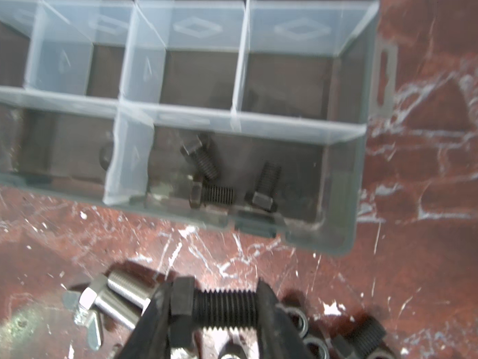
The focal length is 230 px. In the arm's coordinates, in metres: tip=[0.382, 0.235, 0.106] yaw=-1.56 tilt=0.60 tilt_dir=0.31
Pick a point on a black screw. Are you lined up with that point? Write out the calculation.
Black screw: pixel (193, 149)
Spot straight below the gripper: (208, 292)
Error right in the picture ≈ -0.025 m
Error up in the picture ≈ 0.065 m
Picture right, in the arm's axes = (cos(yaw), sin(yaw)) = (cos(-1.56), sin(-1.56)) = (0.011, -1.000)
Picture up, in the arm's axes = (-sin(yaw), cos(yaw)) = (1.000, 0.011)
Move = error right * picture right + error up * picture up = -0.025 * (0.011, -1.000) + 0.065 * (1.000, 0.011) = (0.065, 0.026) m
Target = tip + move = (0.382, 0.235) + (0.065, 0.026) = (0.447, 0.261) m
Distance to move = sqrt(0.065^2 + 0.026^2) = 0.070 m
Lined up (within 0.02 m)? 0.070 >= 0.02, so no
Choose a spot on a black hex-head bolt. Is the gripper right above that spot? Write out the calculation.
Black hex-head bolt: pixel (259, 198)
Spot straight below the gripper: (208, 292)
Error right in the picture ≈ 0.022 m
Error up in the picture ≈ 0.032 m
Picture right, in the arm's axes = (cos(yaw), sin(yaw)) = (cos(-1.56), sin(-1.56)) = (0.011, -1.000)
Picture up, in the arm's axes = (-sin(yaw), cos(yaw)) = (1.000, 0.011)
Move = error right * picture right + error up * picture up = 0.022 * (0.011, -1.000) + 0.032 * (1.000, 0.011) = (0.032, -0.022) m
Target = tip + move = (0.382, 0.235) + (0.032, -0.022) = (0.414, 0.213) m
Distance to move = sqrt(0.032^2 + (-0.022)^2) = 0.039 m
Lined up (within 0.02 m)? 0.039 >= 0.02, so no
